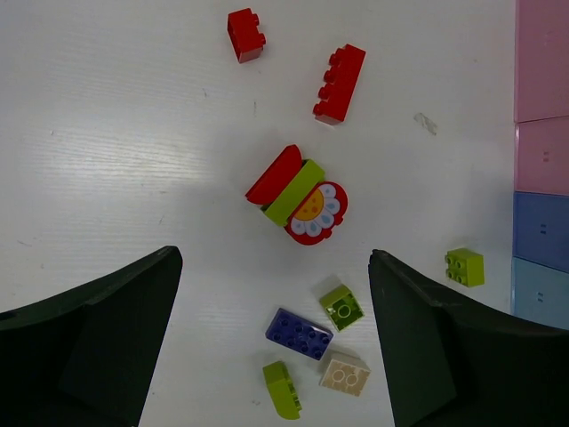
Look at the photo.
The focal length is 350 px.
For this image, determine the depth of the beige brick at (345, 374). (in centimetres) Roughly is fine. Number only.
35
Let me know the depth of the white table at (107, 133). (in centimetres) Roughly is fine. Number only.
30
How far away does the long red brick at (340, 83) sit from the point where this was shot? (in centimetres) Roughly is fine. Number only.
30
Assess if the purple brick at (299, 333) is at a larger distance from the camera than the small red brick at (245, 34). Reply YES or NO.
YES.
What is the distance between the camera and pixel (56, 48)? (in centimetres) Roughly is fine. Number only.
28
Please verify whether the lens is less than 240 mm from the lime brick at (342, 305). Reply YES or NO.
NO.
